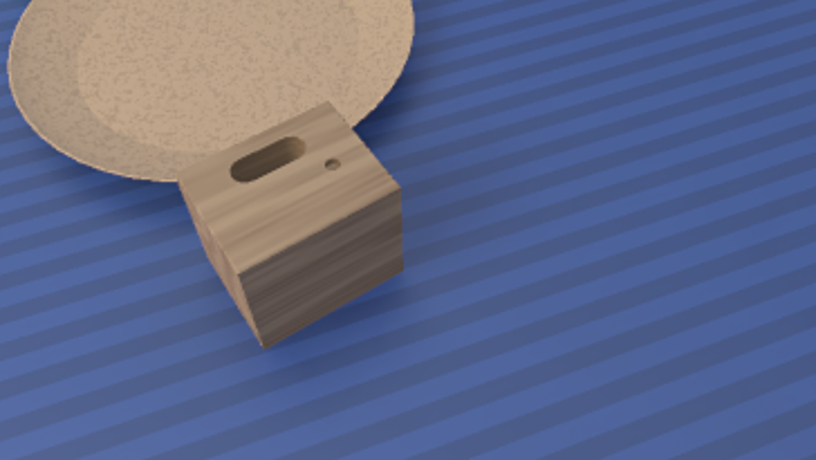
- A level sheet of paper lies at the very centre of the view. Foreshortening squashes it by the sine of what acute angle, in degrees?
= 55
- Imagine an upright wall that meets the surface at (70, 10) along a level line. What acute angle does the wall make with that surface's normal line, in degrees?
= 24
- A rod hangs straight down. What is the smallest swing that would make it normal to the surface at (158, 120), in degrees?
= 0
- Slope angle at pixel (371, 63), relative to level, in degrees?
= 23
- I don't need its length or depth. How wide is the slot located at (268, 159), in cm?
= 1.2
